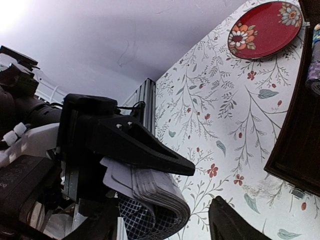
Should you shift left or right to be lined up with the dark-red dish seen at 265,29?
Right.
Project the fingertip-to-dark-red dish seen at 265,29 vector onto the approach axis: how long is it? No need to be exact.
0.23 meters.
